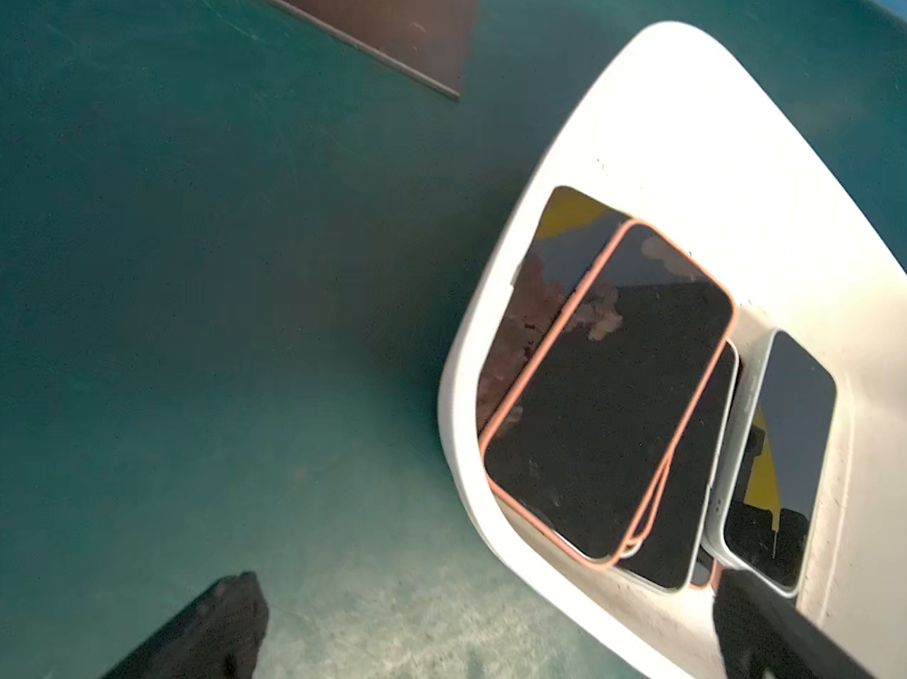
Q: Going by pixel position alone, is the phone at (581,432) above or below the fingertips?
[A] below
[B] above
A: [B] above
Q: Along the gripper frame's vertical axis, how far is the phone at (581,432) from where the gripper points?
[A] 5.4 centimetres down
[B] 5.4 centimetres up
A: [A] 5.4 centimetres down
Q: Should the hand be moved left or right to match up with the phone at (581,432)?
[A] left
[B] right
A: [B] right
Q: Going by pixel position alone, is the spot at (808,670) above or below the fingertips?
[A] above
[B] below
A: [B] below
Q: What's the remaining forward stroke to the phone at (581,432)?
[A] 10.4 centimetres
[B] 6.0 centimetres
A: [A] 10.4 centimetres
